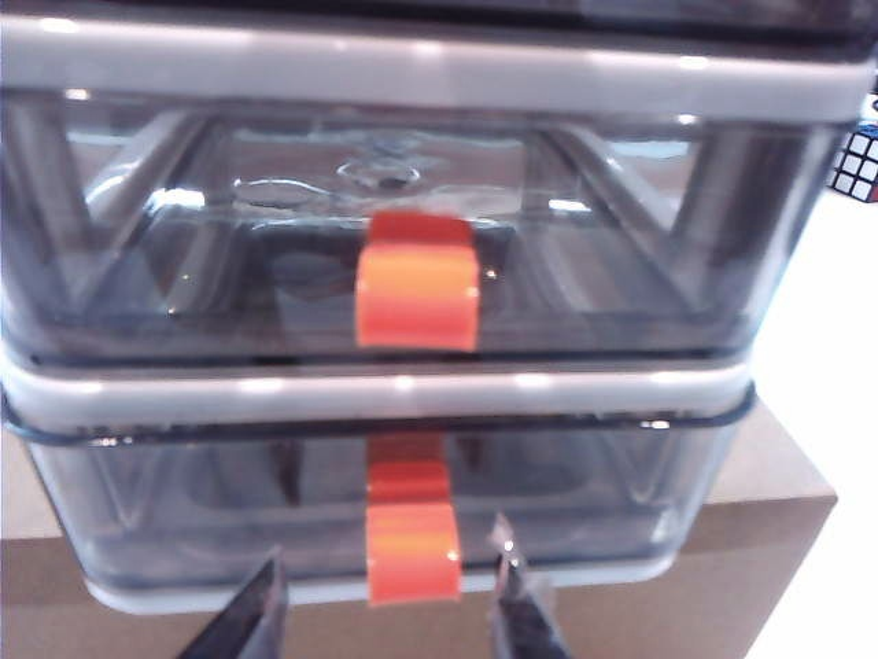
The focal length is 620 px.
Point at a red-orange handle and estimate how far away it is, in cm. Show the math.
Location: (410, 551)
Edge pixels: (405, 434), (416, 600)
Span in pixels = √((416 − 405)² + (600 − 434)²) = 166 px
Physical span ≈ 3.0 cm
Distance = focal length × physical span ÷ span in pixels = 620 × 3.0 ÷ 166 = 11.2 cm
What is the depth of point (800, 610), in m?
0.242
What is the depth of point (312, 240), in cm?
10.6
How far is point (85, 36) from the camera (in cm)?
8.0
